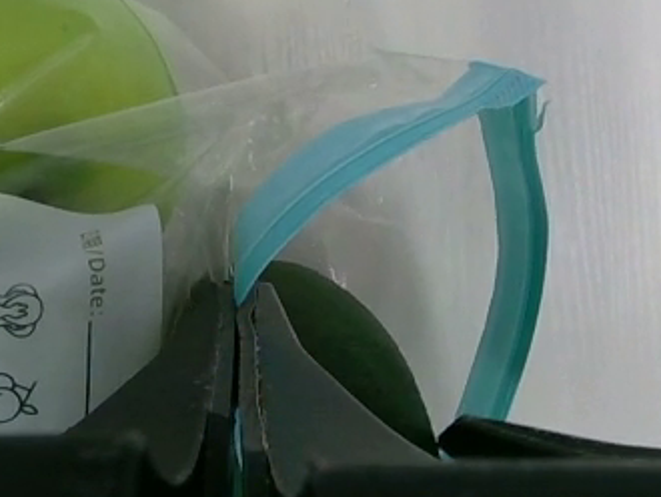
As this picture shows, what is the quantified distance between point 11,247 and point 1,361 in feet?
0.056

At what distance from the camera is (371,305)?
9.61 inches

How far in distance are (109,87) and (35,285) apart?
0.192 feet

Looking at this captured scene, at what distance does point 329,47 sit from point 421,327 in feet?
0.300

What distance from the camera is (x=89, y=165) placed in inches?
5.59

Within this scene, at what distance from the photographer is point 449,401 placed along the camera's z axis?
0.259 meters

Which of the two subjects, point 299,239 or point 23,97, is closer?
point 23,97

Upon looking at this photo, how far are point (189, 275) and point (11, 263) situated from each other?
32 millimetres

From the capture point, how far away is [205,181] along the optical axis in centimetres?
14.4

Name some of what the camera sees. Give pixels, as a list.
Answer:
- clear zip-top bag (163, 133)

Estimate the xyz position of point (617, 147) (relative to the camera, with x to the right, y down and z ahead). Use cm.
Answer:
(9.3, -3.3, 26.7)

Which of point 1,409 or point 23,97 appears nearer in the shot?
point 1,409

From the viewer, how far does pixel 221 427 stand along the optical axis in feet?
0.271

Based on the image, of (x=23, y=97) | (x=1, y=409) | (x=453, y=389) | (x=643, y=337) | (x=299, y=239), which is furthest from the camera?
(x=643, y=337)

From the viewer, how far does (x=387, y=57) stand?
0.231m

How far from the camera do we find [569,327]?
0.894ft

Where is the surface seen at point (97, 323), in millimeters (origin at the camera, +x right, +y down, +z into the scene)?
(-35, 11, 114)

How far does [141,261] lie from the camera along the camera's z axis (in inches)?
4.71
